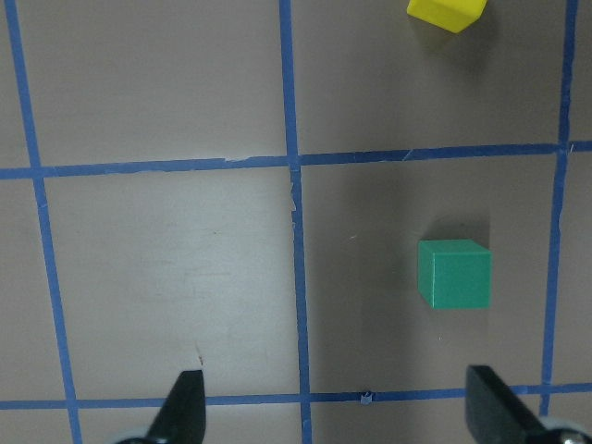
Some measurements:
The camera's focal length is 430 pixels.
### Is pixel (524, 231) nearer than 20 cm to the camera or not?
No.

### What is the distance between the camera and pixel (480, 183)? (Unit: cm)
39.3 cm from the camera.

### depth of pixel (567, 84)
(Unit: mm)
The camera is 375 mm from pixel (567, 84).

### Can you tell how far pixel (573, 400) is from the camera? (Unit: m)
Looks like 0.431 m.

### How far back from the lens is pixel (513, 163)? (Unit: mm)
The camera is 389 mm from pixel (513, 163).

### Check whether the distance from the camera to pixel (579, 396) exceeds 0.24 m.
Yes.

